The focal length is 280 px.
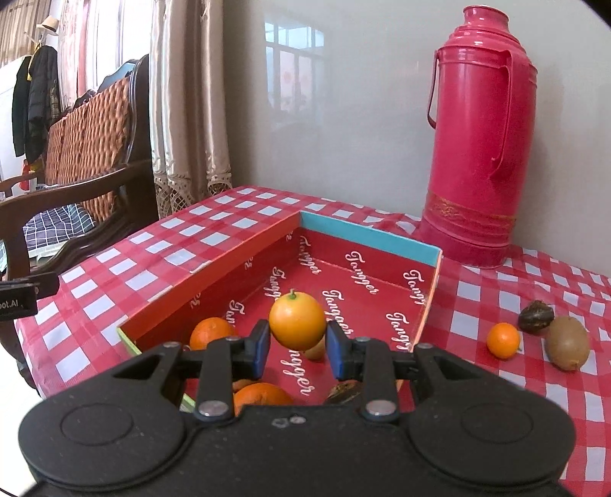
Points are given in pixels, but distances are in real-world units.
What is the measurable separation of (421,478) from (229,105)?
2.420ft

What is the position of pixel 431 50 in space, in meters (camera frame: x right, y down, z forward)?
(0.226, -0.355, 0.348)

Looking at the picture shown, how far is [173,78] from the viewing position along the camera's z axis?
484mm

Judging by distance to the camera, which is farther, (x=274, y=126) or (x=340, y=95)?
(x=274, y=126)

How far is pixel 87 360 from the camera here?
194 mm

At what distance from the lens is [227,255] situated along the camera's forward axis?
242 mm

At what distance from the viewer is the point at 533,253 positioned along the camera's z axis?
1.167 feet

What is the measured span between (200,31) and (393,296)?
0.666 metres

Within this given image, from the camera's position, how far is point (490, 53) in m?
0.201

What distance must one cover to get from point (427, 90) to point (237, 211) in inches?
15.67

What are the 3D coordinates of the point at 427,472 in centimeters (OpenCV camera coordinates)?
(2.3, 3.8, 3.6)

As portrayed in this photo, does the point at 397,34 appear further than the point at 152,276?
Yes

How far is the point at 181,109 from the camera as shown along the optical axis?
1.739ft

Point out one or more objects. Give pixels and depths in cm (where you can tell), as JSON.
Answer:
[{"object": "dark fruit", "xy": [343, 392], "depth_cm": 14.3}, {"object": "box", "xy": [366, 235], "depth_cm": 29.5}, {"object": "orange", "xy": [297, 320], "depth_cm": 12.5}, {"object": "tan fruit", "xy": [314, 351]}]

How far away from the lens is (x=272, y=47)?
0.490 m

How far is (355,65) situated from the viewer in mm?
431

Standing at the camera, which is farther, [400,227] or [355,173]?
[355,173]

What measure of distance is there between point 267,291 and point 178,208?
436mm
